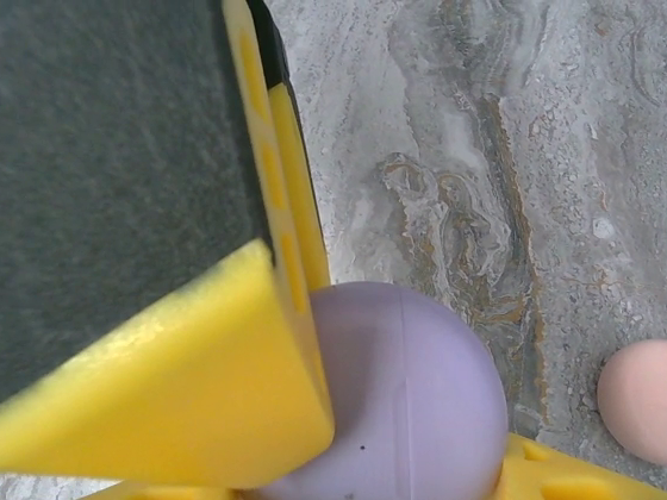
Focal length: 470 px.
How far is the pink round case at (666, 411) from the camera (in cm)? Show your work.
True size: about 4.8 cm
Opposite edges: (666, 341), (666, 466)
Apparent size = 466 - 341 = 125 px
Depth = focal length * true size / apparent size = 470 * 4.8 / 125 = 18.0 cm
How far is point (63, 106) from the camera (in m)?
0.041
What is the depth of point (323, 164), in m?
0.236
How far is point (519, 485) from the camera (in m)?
0.070
